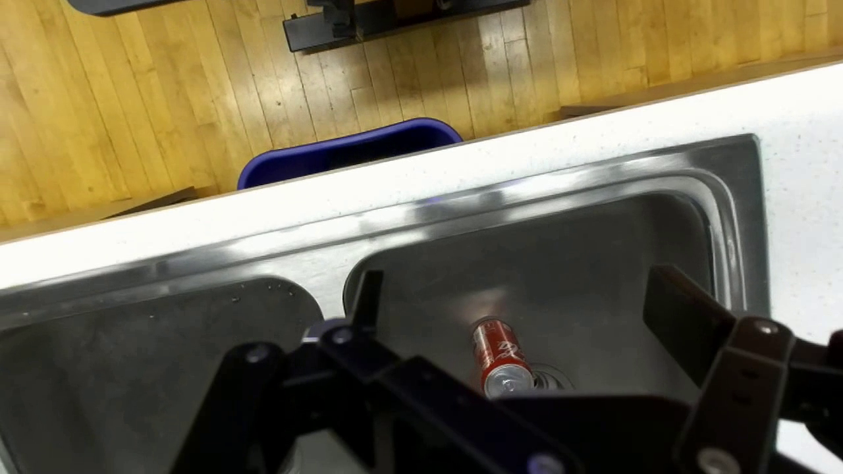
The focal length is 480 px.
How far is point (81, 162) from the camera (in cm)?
123.5
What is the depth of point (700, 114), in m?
0.41
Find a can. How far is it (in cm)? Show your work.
Pixel: (498, 356)
Endpoints: (476, 360), (521, 351)
Size in pixels = sqrt((521 - 476)**2 + (360 - 351)**2) = 46 px
True size ~ 5.6 cm
Distance from the camera = focal length * true size / size in pixels = 480 * 5.6 / 46 = 58.4 cm
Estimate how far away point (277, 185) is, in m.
0.42
